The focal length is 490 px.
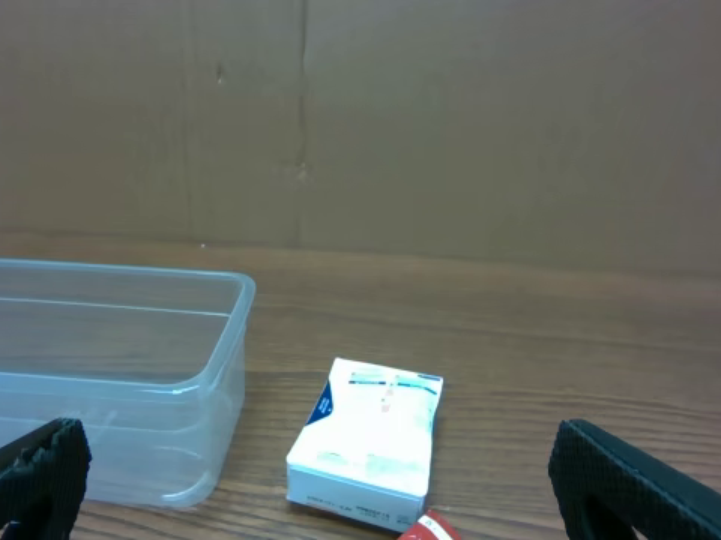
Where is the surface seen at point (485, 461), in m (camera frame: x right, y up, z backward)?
(0.084, -0.130, -0.340)

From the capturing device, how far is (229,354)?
0.271m

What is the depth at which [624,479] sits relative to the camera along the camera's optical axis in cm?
7.7

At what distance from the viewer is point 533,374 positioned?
1.416 ft

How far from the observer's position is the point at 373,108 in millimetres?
581

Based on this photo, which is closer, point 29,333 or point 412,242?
point 29,333

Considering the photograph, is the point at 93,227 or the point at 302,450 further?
the point at 93,227

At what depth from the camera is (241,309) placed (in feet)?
1.010

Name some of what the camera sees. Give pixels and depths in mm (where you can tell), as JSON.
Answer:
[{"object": "white box", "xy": [370, 437], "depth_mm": 298}, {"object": "red packet", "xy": [436, 528]}]

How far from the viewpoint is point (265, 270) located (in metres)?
0.584

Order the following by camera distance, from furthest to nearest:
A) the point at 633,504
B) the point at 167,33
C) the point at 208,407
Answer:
1. the point at 167,33
2. the point at 208,407
3. the point at 633,504

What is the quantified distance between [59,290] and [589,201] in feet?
1.899

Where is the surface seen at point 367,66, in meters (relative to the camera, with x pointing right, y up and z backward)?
(0.007, 0.234, -0.563)

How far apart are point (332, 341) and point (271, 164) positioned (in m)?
0.267

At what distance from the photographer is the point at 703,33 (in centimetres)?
54.3

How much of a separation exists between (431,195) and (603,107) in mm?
210

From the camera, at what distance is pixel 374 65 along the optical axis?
0.562m

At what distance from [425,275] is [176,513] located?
39.1cm
